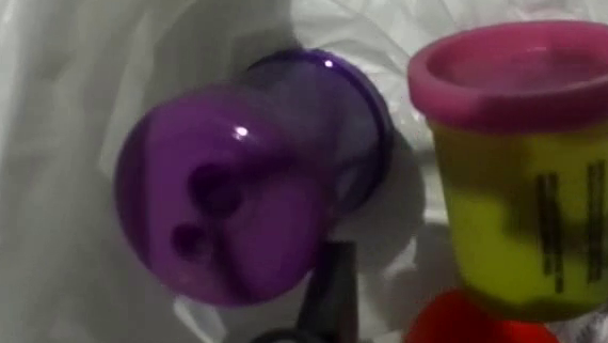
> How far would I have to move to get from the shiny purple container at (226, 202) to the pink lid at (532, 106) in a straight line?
6.2cm
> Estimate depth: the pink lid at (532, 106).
13.7cm
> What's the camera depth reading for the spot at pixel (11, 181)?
13.9cm
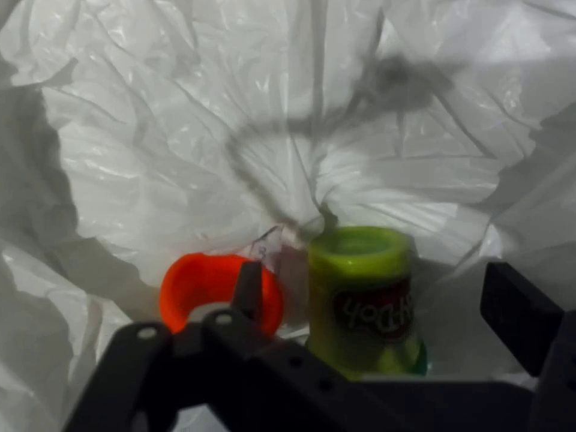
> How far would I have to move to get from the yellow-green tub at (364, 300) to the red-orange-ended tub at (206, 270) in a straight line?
7.2cm
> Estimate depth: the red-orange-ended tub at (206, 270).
19.3cm
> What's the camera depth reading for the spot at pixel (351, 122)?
16.5cm
